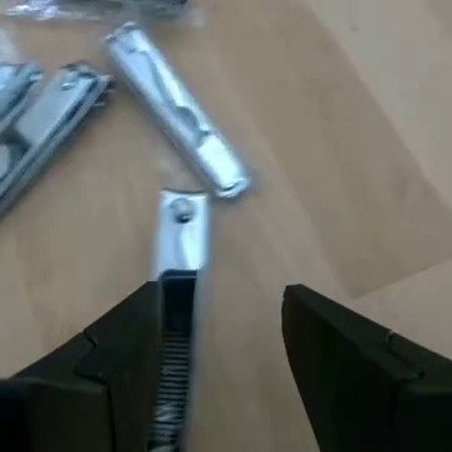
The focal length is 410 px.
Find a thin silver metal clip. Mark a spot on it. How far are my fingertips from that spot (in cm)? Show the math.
Where the fingertips would meet: at (219, 297), depth ≈ 10.9 cm
Thin silver metal clip: at (75, 89), depth ≈ 14.7 cm
Forward = object depth − fingertip depth = 14.7 − 10.9 = 3.8 cm
Right of the fingertips ≈ -4.9 cm
Down from the fingertips ≈ -6.9 cm
Straight-line distance = √(forward² + right² + down²) = √(3.8² + (-4.9)² + (-6.9)²) = 9.3 cm
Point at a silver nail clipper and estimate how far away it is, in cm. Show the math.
Position in the image: (151, 79)
Edges: (160, 125), (194, 99)
Apparent size = √((194 − 160)² + (125 − 99)²) = 43 px
Real size ≈ 1.6 cm
Distance = focal length × real size / apparent size = 410 × 1.6 / 43 = 15.3 cm
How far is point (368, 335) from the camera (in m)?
0.07
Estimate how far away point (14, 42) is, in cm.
16.4
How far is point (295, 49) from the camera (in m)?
0.17
